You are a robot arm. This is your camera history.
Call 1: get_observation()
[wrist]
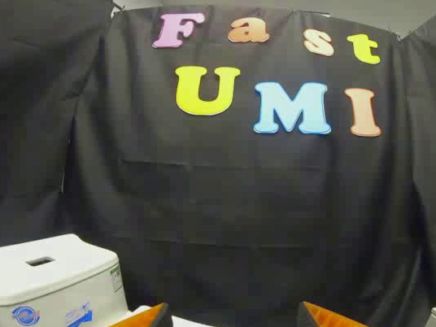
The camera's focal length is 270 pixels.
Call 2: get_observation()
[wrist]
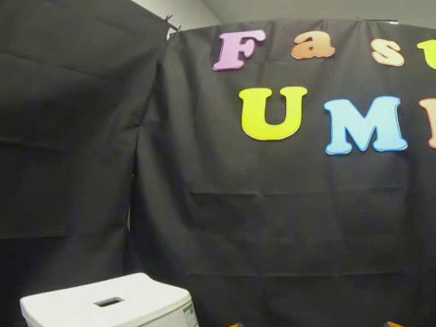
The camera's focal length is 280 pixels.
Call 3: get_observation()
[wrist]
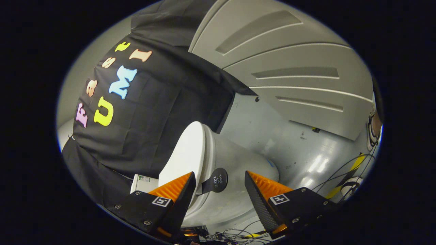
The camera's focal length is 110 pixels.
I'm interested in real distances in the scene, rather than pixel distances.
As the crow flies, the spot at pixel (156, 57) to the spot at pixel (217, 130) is 118.3 centimeters.
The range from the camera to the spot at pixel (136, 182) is 36.7 centimeters.
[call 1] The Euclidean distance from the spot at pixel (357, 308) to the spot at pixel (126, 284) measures 115.6 centimeters.
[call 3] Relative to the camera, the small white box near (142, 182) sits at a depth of 40.4 centimeters.
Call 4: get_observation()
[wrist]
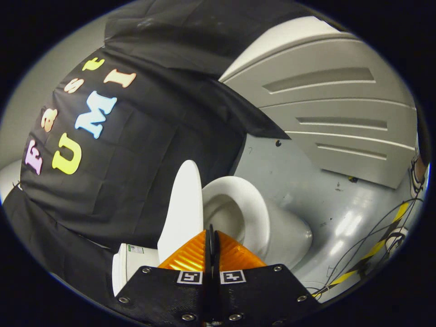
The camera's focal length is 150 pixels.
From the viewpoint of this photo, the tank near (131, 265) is 31.7 centimeters away.
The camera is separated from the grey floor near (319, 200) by 53.3 centimeters.
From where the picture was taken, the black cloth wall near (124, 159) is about 90.2 centimeters away.
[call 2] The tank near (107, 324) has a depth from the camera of 39.1 centimeters.
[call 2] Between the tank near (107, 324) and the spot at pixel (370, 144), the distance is 115.6 centimeters.
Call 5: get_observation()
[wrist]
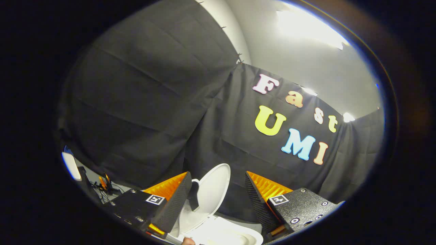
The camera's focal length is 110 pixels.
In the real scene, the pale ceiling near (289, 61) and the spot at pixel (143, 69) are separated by 306.1 centimeters, point to point.
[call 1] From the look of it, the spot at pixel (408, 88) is 109.7 centimeters from the camera.
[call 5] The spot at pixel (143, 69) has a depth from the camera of 47.6 centimeters.
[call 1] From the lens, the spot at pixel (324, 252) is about 106.2 centimeters away.
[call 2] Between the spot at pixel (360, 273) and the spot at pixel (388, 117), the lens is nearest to the spot at pixel (360, 273).
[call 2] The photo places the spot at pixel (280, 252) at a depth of 106.0 centimeters.
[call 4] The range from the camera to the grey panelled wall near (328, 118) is 23.6 centimeters.
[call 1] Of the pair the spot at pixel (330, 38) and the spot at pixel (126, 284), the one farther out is the spot at pixel (330, 38).
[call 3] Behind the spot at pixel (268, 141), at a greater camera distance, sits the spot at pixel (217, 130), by 57.2 centimeters.
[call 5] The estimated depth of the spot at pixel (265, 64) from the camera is 257.5 centimeters.
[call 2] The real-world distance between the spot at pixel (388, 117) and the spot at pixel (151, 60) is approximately 130.9 centimeters.
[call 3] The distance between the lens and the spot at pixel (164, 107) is 95.4 centimeters.
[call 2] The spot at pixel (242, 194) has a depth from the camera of 117.6 centimeters.
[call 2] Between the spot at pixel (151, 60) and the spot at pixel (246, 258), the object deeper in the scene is the spot at pixel (151, 60).
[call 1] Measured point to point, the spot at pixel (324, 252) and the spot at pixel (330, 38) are 131.6 centimeters apart.
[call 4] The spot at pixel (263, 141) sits 107.1 centimeters from the camera.
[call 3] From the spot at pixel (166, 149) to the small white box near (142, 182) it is 62.9 centimeters.
